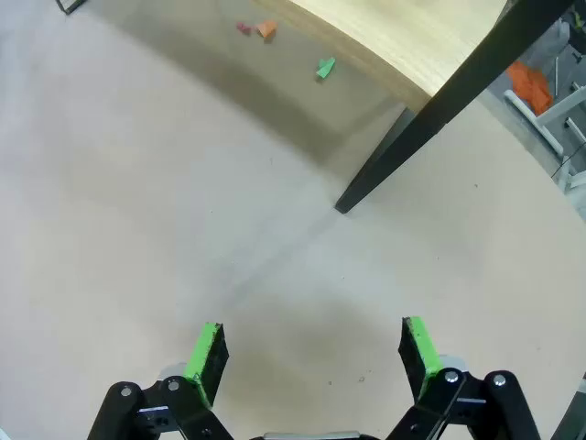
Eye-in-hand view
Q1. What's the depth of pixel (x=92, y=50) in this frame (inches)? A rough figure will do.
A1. Maybe 11 in.

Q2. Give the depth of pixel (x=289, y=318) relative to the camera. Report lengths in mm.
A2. 240 mm from the camera.

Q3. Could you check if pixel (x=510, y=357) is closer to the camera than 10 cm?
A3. nope

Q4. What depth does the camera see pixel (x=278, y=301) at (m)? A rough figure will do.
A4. Its depth is about 0.24 m.

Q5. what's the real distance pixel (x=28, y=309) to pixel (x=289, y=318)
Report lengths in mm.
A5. My estimate is 247 mm.

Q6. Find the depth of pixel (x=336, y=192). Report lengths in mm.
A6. That's 254 mm.

